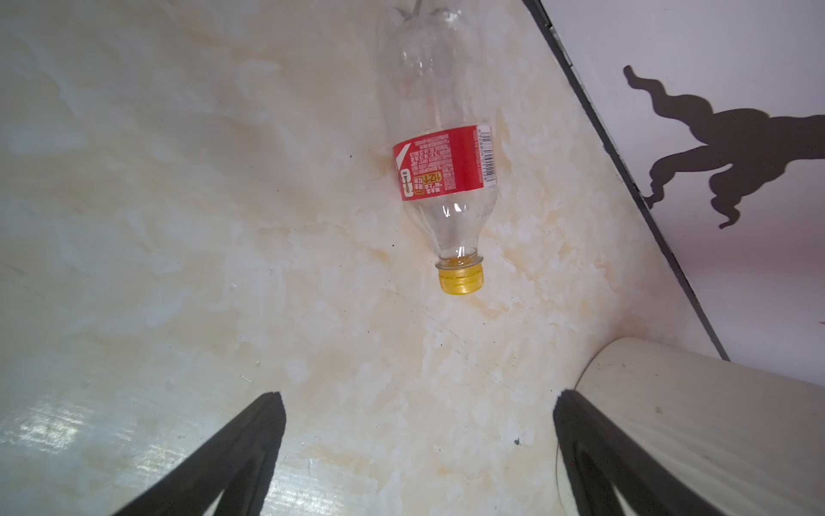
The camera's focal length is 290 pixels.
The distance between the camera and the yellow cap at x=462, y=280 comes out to 18.3 centimetres.
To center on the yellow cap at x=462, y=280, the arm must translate right.
